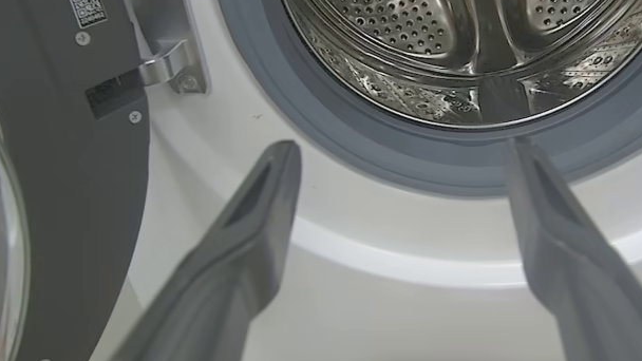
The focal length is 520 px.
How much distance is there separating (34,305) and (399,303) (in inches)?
10.45

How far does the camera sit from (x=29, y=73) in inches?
11.24

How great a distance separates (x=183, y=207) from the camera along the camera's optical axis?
442mm

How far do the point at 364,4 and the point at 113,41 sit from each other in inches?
18.49

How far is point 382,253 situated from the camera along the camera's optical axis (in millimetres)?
451

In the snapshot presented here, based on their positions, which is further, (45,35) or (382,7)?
(382,7)

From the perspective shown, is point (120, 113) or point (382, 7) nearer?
point (120, 113)

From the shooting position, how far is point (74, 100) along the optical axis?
0.31 metres

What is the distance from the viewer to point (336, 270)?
453mm

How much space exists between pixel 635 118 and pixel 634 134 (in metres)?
0.01

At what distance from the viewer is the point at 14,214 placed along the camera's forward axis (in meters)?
0.23

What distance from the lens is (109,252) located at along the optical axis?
361 millimetres

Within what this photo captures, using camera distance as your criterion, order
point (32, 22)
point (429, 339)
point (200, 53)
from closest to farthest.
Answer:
point (32, 22) → point (200, 53) → point (429, 339)

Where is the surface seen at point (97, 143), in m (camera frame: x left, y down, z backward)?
(0.128, -0.023, -0.329)

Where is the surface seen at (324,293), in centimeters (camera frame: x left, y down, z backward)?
(-0.5, 9.8, -47.3)

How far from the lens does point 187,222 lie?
0.45 metres

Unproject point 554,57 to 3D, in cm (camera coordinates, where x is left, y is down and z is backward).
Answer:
(-32.9, -17.3, -68.8)

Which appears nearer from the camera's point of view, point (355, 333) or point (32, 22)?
point (32, 22)

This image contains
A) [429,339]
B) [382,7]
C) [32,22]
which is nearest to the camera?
[32,22]

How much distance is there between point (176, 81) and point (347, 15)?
1.300ft

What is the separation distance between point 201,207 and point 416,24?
1.413ft

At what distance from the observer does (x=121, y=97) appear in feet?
1.09

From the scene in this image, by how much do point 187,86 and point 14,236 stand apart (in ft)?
0.61
